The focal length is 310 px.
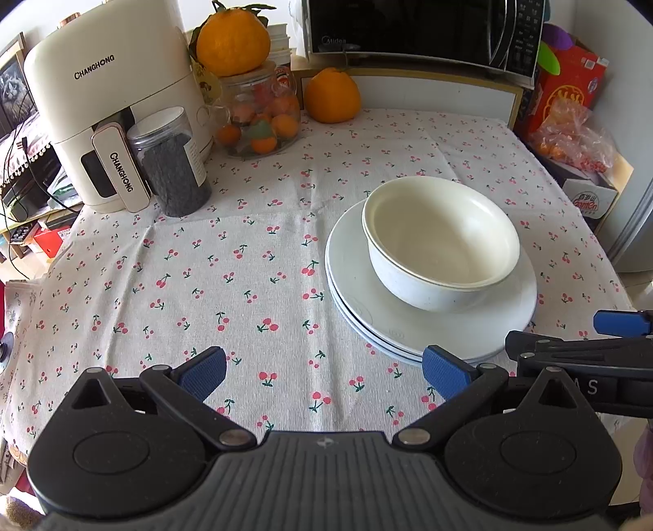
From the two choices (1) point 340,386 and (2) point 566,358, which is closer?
(2) point 566,358

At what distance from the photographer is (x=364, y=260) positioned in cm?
23.2

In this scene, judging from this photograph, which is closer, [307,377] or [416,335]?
[416,335]

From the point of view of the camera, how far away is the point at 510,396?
0.08m

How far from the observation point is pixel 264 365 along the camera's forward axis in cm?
22.6

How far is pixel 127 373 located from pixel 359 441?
9.82 inches

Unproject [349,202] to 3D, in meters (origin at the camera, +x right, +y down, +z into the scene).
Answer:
(0.029, -0.085, 0.339)

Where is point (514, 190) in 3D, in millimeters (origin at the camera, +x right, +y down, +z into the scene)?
(270, -124, 358)

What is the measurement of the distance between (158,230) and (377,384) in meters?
0.30

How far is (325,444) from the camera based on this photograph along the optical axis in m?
0.06

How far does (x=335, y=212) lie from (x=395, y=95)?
0.36m

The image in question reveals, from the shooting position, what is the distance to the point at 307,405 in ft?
0.67

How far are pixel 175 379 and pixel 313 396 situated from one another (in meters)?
0.14

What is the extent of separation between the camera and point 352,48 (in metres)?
0.40

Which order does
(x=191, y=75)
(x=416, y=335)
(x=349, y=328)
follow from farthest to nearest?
1. (x=191, y=75)
2. (x=349, y=328)
3. (x=416, y=335)

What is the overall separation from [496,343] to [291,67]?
1.837 ft

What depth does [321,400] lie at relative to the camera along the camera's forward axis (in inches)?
8.15

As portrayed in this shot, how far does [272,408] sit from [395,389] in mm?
91

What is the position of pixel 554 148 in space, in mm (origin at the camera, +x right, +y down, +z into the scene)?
(578, -322, 546)

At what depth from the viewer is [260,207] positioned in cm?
33.9

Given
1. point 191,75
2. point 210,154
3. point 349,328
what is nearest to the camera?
point 349,328

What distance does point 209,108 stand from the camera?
1.085 feet
